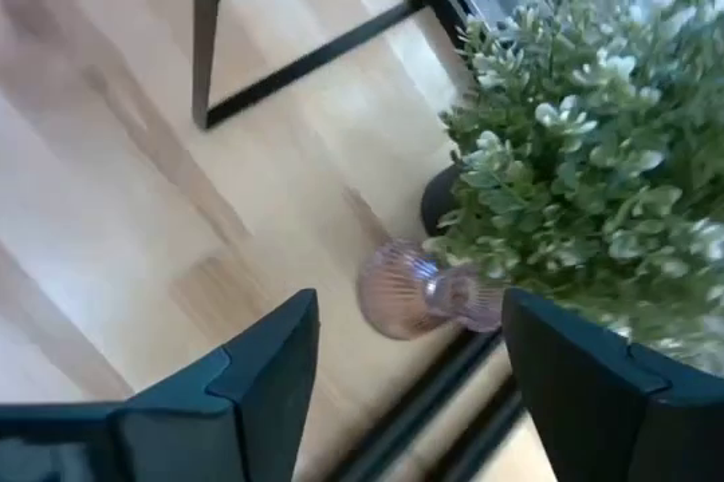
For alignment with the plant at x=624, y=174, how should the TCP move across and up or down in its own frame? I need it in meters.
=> It's 0.068 meters to the right and 0.027 meters up in the gripper's frame.
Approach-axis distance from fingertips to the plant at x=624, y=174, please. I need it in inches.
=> About 1.7 inches along the axis.
